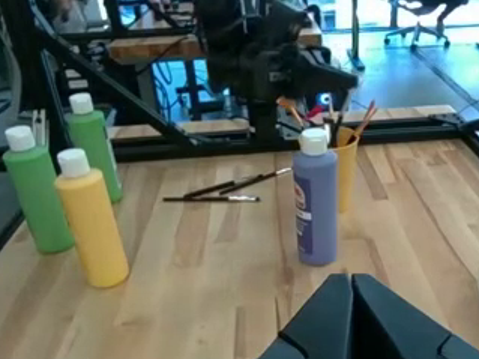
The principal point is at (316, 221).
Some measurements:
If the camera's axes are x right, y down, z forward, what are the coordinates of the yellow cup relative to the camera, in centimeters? 4.9, -9.3, 63.3
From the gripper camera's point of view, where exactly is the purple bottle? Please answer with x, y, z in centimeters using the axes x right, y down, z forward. 0.1, -6.1, 52.7
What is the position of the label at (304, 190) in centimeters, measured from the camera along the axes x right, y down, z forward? -0.9, -3.1, 54.5
